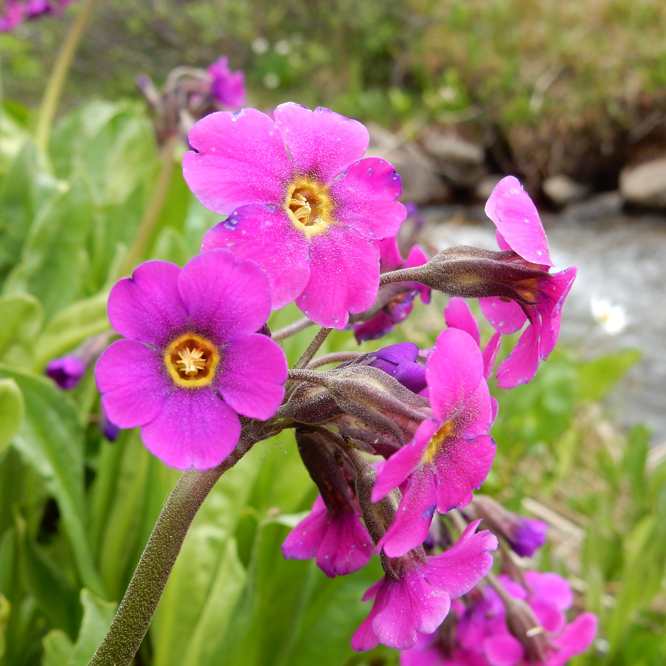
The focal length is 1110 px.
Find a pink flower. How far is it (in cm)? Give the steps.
Location: (440, 444)
Endpoints: (402, 553), (474, 343)
Size in pixels = sqrt((474 - 402)^2 + (553 - 343)^2) = 222 px
True size ≈ 2.4 cm
Distance = focal length * true size / size in pixels = 1110 * 2.4 / 222 = 12.0 cm
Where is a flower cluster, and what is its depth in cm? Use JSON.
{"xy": [359, 399], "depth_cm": 12.1}
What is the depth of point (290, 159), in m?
0.13
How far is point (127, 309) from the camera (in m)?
0.12
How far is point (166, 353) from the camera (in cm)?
12.5
